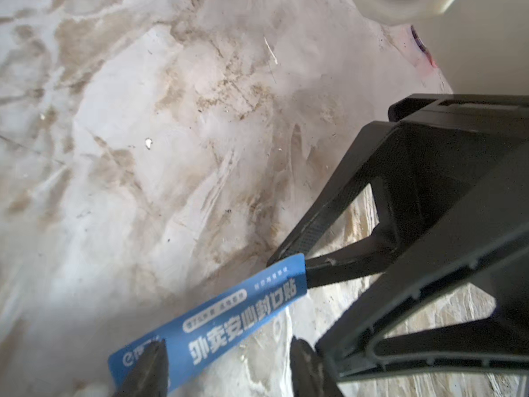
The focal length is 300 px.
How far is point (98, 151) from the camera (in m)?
0.105
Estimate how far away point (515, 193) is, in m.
0.075
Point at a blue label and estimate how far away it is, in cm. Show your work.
Position in the image: (207, 331)
Opposite edges: (201, 305), (226, 350)
Size in pixels = sqrt((226 - 201)**2 + (350 - 305)**2) = 51 px
Real size ~ 1.8 cm
Depth = focal length * real size / size in pixels = 300 * 1.8 / 51 = 10.6 cm
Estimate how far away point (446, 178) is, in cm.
11.4
